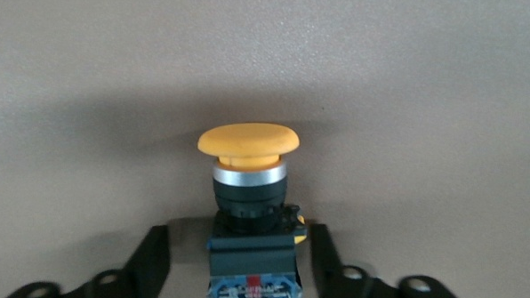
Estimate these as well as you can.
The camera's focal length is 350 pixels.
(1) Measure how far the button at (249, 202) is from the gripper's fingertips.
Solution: 4.0cm.
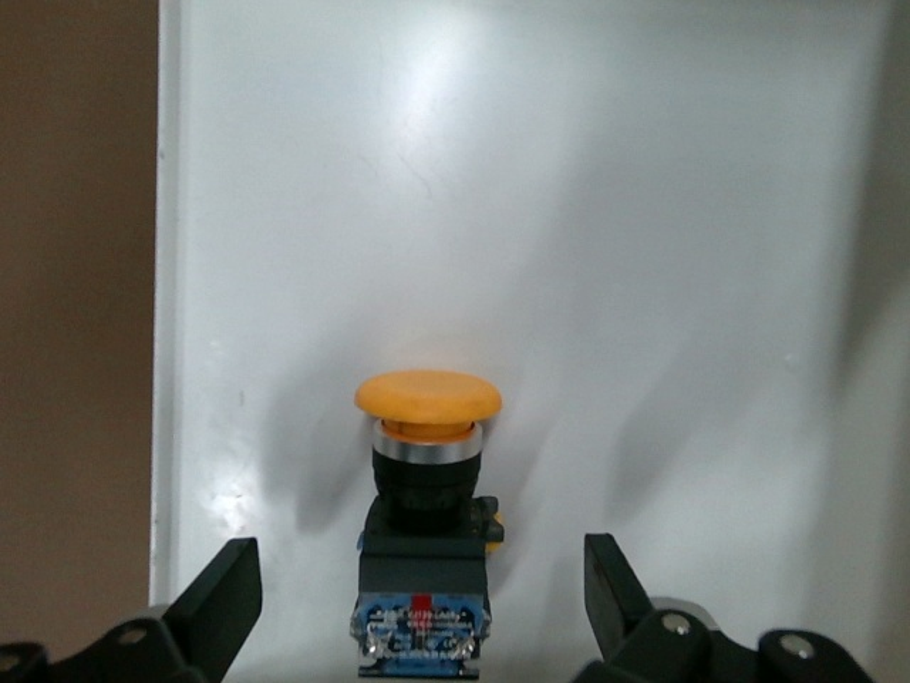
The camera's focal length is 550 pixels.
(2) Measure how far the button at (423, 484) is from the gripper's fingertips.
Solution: 3.5cm.
